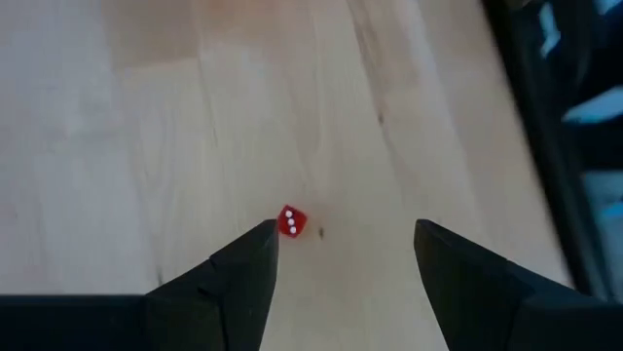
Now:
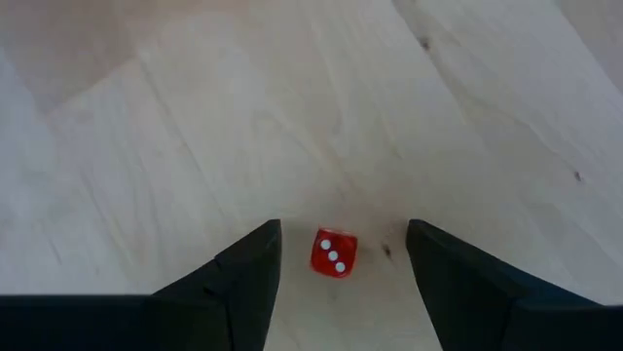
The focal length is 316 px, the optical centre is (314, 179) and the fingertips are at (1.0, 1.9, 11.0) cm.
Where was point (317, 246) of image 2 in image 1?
[283, 214]
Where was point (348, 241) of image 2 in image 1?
[301, 215]
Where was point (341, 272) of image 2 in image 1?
[293, 233]
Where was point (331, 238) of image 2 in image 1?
[292, 210]
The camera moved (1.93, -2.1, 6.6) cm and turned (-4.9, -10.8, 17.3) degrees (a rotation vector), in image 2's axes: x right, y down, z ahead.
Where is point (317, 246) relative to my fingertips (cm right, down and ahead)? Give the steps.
Same point in image 1: (283, 214)
Lens distortion: small
Without the rotation = (283, 214) rotated by (4.9, 10.8, -17.3) degrees = (350, 186)
Shift in y = 186 - 246 = -60 px
Pixels from centre = 186 - 179 = 7 px
Depth = (focal length · move down - pixels from centre · move ahead) / shift = (316 · (-2.1) - 7 · 6.6) / (-60) = (-663.6 - 46.2) / (-60) = -709.8 / (-60) = 11.8 cm
Right of the camera = (x - centre x) · depth / focal length = (317 - 314) · 11.8 / 316 = 0.1 cm
Down from the camera = (y - centre y) · depth / focal length = (246 - 179) · 11.8 / 316 = 2.5 cm
From the fingertips = (right, down, depth) - fingertips = (0.1, 2.5, 11.8) - (1.0, 1.9, 11.0) = (-0.9, 0.6, 0.8) cm
Between the fingers? maybe
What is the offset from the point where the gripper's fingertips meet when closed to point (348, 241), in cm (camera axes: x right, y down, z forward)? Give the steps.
Same point in image 1: (301, 215)
Lens distortion: small
Without the rotation = (301, 215) rotated by (4.9, 10.8, -17.3) degrees = (367, 182)
Shift in y = 182 - 241 = -59 px
Pixels from centre = 182 - 179 = 3 px
Depth = (focal length · move down - pixels from centre · move ahead) / shift = (316 · (-2.1) - 3 · 6.6) / (-59) = (-663.6 - 19.8) / (-59) = -683.4 / (-59) = 11.6 cm
Right of the camera = (x - centre x) · depth / focal length = (348 - 314) · 11.6 / 316 = 1.2 cm
Down from the camera = (y - centre y) · depth / focal length = (241 - 179) · 11.6 / 316 = 2.3 cm
From the fingertips = (right, down, depth) - fingertips = (1.2, 2.3, 11.6) - (1.0, 1.9, 11.0) = (0.2, 0.4, 0.6) cm
Between the fingers? yes
